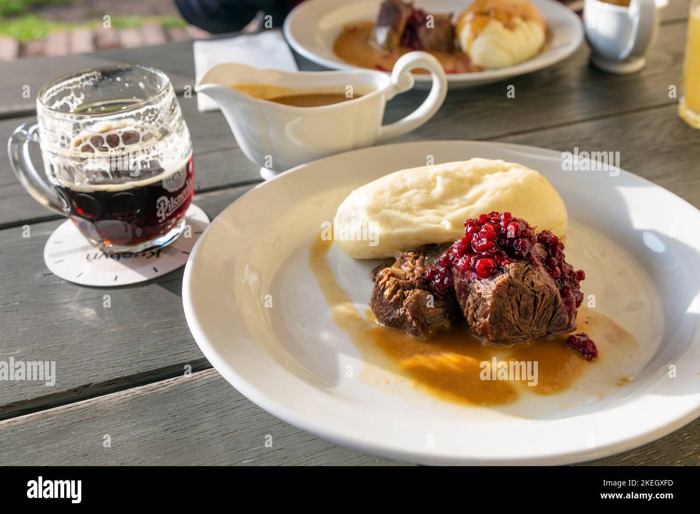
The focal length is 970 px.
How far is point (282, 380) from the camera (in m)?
0.48
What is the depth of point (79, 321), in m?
0.55
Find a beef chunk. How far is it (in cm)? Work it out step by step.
Location: (513, 304)
Edge pixels: (455, 293), (575, 315)
Size in pixels = √((575 - 455)² + (315 - 293)²) = 122 px
True size ≈ 6.5 cm
Depth = focal length · true size / size in pixels = 970 · 6.5 / 122 = 51.7 cm
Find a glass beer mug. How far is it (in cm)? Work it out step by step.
Location: (111, 156)
Edge pixels: (60, 78), (165, 244)
Size in pixels = √((165 - 60)² + (244 - 78)²) = 196 px
True size ≈ 11.7 cm
Depth = focal length · true size / size in pixels = 970 · 11.7 / 196 = 57.9 cm
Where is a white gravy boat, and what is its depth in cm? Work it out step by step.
Location: (322, 123)
Edge pixels: (226, 119), (445, 95)
Size in pixels = √((445 - 226)² + (119 - 95)²) = 220 px
True size ≈ 14.9 cm
Depth = focal length · true size / size in pixels = 970 · 14.9 / 220 = 65.7 cm
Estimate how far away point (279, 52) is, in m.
0.84
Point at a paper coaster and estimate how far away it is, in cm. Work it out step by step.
Location: (123, 264)
Edge pixels: (47, 264), (194, 244)
Size in pixels = √((194 - 47)² + (264 - 244)²) = 148 px
True size ≈ 9.2 cm
Depth = focal length · true size / size in pixels = 970 · 9.2 / 148 = 60.3 cm
